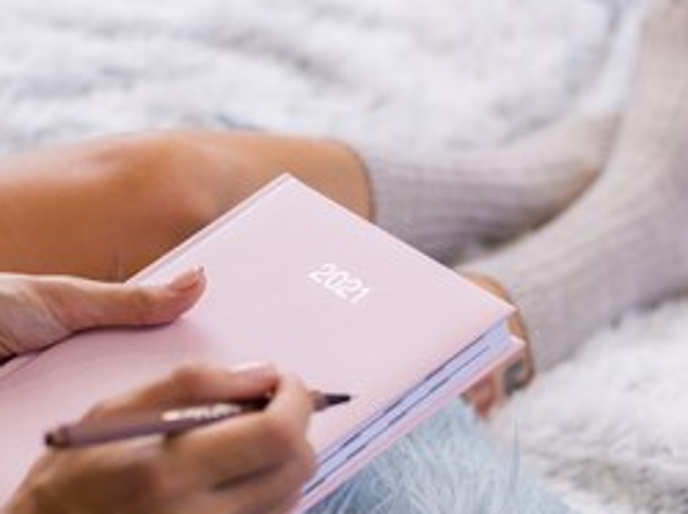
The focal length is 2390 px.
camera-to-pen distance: 84 cm
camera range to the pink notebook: 99 cm
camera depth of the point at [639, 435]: 111 cm
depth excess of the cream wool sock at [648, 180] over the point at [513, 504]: 32 cm
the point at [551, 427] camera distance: 112 cm
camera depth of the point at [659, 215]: 128 cm
